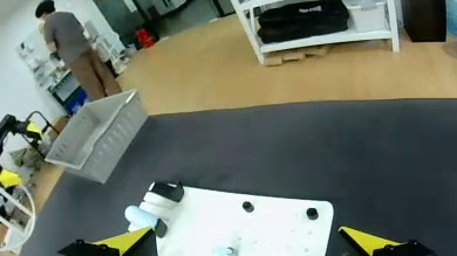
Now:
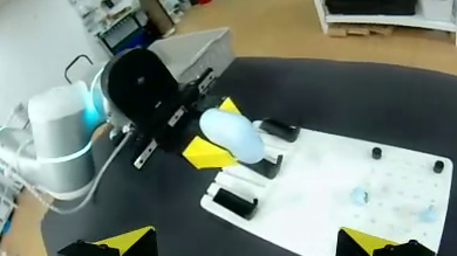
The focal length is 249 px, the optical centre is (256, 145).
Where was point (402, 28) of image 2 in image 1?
[337, 45]
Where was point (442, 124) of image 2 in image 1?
[326, 162]
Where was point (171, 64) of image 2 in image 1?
[96, 128]
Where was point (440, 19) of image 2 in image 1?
[373, 28]
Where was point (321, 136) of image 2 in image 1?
[203, 194]
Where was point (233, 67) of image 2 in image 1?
[145, 127]
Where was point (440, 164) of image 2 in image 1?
[312, 211]
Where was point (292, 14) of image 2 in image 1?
[230, 49]
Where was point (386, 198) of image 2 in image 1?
[257, 251]
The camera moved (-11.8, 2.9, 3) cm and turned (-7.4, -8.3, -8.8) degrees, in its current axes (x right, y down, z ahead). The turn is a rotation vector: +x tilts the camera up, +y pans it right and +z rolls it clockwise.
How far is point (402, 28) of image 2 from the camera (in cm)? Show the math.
Match in image 1: (337, 45)
Lens distortion: too large to triangulate
Depth by eye ≈ 157.9 cm
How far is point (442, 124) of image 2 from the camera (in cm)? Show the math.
Match in image 1: (326, 162)
Lens distortion: too large to triangulate
Depth by eye ≈ 26.5 cm
